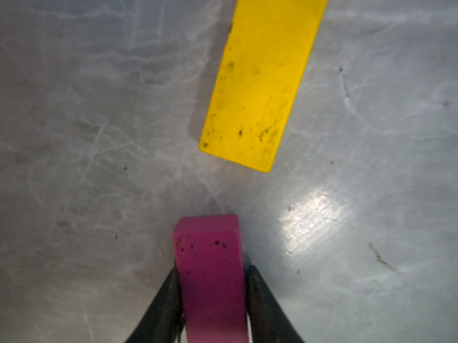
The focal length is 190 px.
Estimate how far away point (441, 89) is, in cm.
7.8
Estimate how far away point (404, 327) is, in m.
0.094
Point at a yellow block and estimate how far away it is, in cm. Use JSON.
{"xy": [275, 26], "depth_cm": 6.7}
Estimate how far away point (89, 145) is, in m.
0.095
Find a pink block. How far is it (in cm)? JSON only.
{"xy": [206, 237], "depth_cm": 8.0}
